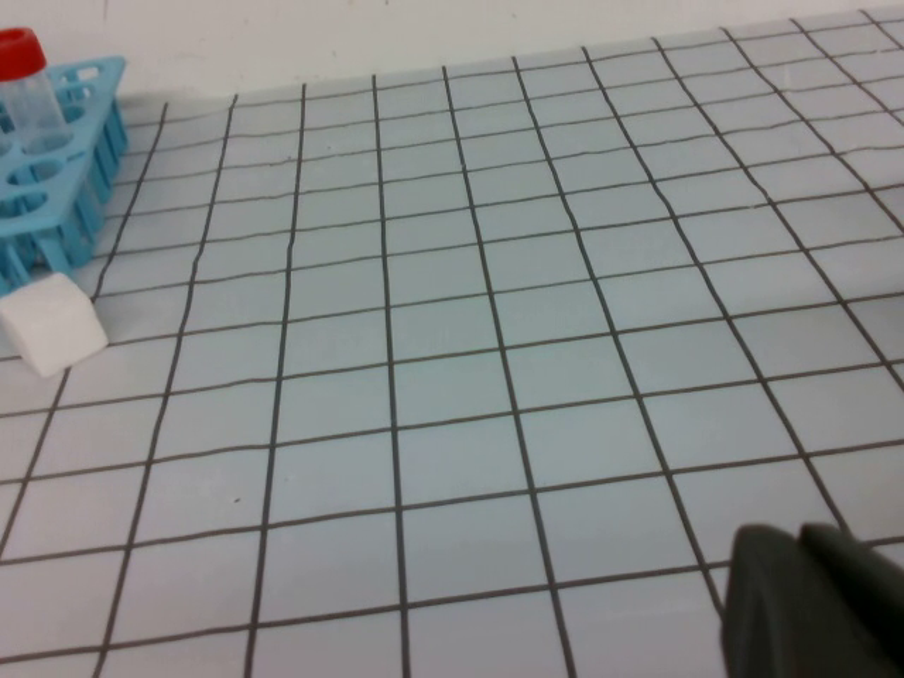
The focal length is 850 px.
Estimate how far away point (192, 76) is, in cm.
57.2
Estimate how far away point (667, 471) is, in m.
0.31
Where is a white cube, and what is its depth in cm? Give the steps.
Position in the image: (48, 318)
Endpoints: (32, 284), (71, 364)
Size in the image = √((71 - 32)² + (364 - 284)²) = 89 px
Physical size ≈ 3.8 cm
Distance = focal length · physical size / size in the image = 850 · 3.8 / 89 = 36.3 cm
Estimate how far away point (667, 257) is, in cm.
40.1
